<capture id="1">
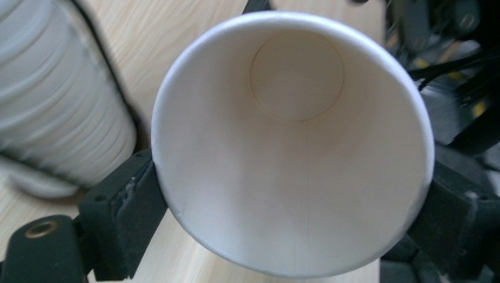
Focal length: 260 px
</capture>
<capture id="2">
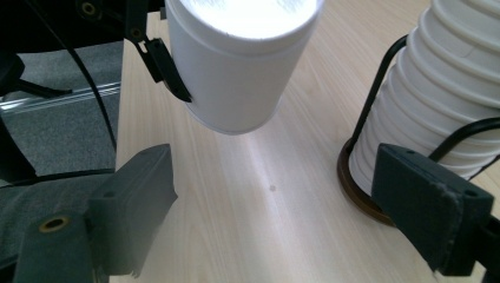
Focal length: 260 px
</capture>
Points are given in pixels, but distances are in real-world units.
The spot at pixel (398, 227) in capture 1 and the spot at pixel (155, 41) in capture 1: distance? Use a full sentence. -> The distance from the spot at pixel (398, 227) in capture 1 to the spot at pixel (155, 41) in capture 1 is 29.4 cm.
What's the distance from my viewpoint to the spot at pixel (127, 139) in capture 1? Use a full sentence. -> Along the camera's viewing axis, the spot at pixel (127, 139) in capture 1 is 19.6 cm out.
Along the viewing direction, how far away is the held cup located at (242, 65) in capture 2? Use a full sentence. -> The held cup located at (242, 65) in capture 2 appears at a camera distance of 11.7 cm.
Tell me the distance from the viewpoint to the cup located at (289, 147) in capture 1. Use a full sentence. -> The estimated depth of the cup located at (289, 147) in capture 1 from the camera is 13.8 cm.
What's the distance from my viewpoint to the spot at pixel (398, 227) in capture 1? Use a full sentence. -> The distance between the camera and the spot at pixel (398, 227) in capture 1 comes out to 7.5 cm.
